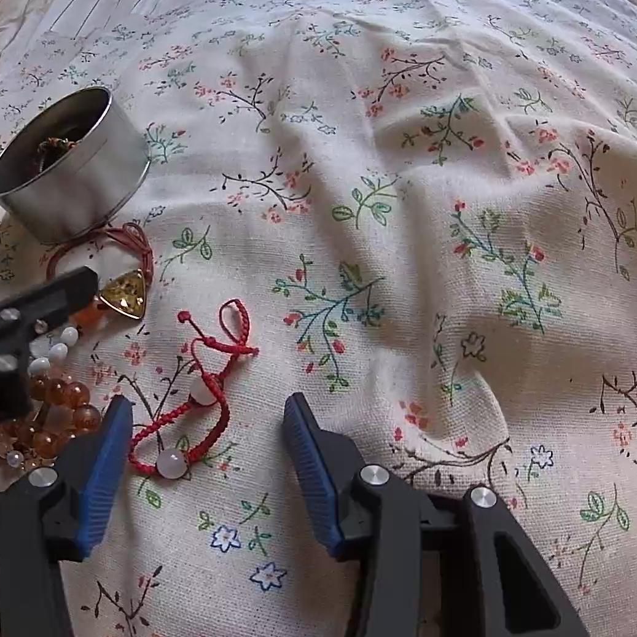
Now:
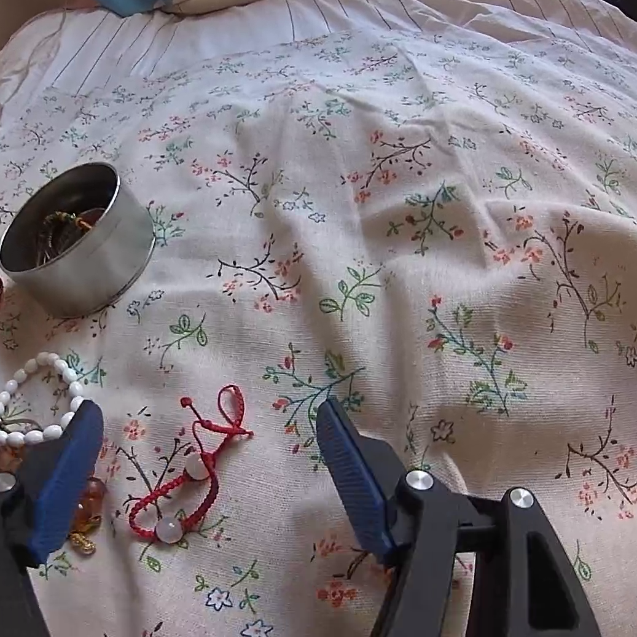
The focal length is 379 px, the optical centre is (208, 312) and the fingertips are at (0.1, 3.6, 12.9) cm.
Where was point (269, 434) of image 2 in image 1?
[281, 351]
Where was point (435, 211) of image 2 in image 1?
[452, 121]
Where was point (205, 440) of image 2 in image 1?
[208, 359]
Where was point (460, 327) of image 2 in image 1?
[487, 232]
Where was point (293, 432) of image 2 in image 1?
[307, 349]
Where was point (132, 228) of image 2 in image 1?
[125, 145]
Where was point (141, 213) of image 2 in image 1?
[137, 132]
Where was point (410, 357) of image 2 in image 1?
[434, 266]
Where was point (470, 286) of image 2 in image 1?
[495, 192]
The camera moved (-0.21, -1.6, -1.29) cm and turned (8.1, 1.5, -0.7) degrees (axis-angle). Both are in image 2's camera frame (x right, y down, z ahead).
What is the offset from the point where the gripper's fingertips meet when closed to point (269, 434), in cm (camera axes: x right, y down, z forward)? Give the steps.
In image 1: (281, 351)
Lens distortion: too large to triangulate
Depth ≈ 14.6 cm
Right of the camera ≈ 2.5 cm
Down from the camera ≈ 4.9 cm
Offset = (right, down, depth) − fingertips = (2.5, 4.9, 14.6) − (0.1, 3.6, 12.9) = (2.4, 1.3, 1.7) cm
Would closing now pinch that exact spot? maybe
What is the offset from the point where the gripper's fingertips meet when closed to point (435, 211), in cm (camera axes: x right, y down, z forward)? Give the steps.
In image 1: (452, 121)
Lens distortion: too large to triangulate
Depth ≈ 15.3 cm
Right of the camera ≈ 10.8 cm
Down from the camera ≈ -4.9 cm
Offset = (right, down, depth) − fingertips = (10.8, -4.9, 15.3) − (0.1, 3.6, 12.9) = (10.7, -8.5, 2.4) cm
Would closing now pinch that exact spot? no
